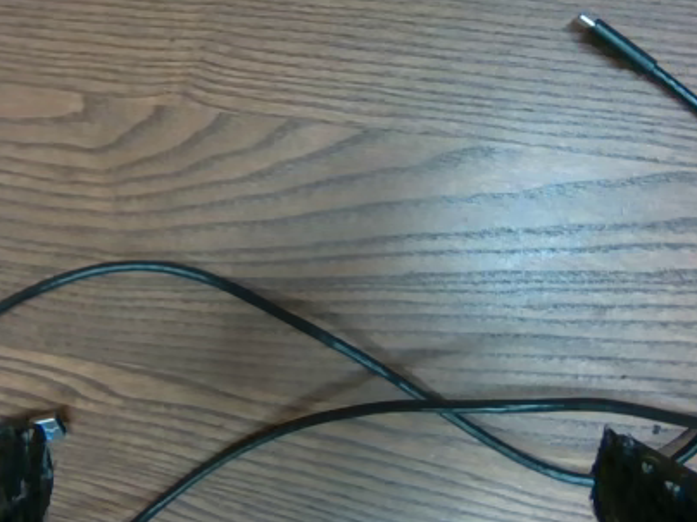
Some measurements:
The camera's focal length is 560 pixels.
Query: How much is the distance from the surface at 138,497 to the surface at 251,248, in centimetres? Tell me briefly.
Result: As the crow flies, the surface at 138,497 to the surface at 251,248 is 12.4 centimetres.
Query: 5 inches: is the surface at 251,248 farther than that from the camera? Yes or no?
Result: Yes
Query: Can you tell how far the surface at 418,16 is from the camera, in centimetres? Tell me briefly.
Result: In camera coordinates, the surface at 418,16 has a depth of 24.3 centimetres.
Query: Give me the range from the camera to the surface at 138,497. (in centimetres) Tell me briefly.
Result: The estimated depth of the surface at 138,497 from the camera is 25.1 centimetres.
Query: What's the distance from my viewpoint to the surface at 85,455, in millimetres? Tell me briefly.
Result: The distance from the camera to the surface at 85,455 is 254 millimetres.
